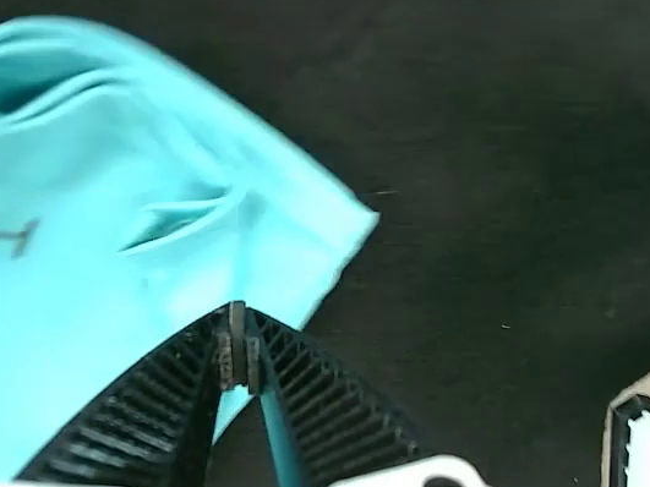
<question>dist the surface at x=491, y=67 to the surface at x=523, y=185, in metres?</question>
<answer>around 0.043m</answer>
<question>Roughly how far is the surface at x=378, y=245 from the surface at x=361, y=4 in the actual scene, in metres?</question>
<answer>around 0.081m</answer>
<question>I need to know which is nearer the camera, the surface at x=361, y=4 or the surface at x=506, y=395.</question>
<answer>the surface at x=361, y=4</answer>
